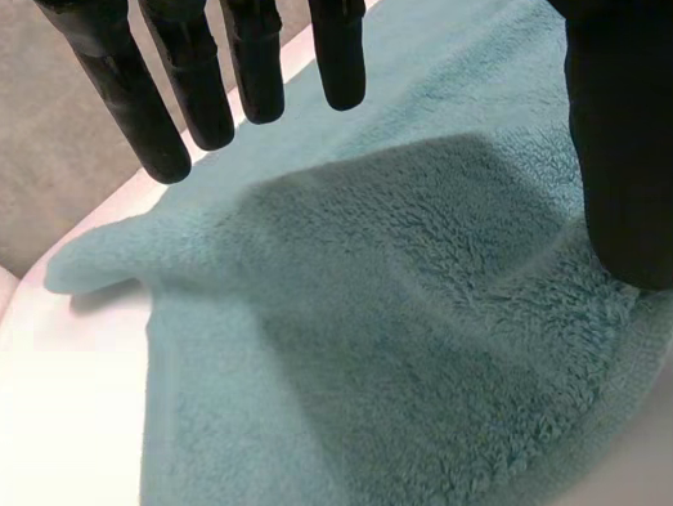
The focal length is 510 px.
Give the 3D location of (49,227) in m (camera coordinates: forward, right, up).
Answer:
(0.648, -0.367, 0.033)

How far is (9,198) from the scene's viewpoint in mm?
621

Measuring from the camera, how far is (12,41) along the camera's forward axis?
0.56m

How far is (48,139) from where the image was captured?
0.61 metres

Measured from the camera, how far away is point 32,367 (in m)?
0.38

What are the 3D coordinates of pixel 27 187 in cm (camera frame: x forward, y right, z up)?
(62.3, -38.0, 8.1)

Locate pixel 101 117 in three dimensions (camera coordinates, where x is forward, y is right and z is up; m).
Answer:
(0.621, -0.289, 0.166)

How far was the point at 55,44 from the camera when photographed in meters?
0.58

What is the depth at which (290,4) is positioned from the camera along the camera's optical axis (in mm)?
646

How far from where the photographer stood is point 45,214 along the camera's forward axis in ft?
2.10

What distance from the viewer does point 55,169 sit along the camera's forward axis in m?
0.63

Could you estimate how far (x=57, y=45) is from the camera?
0.58 meters
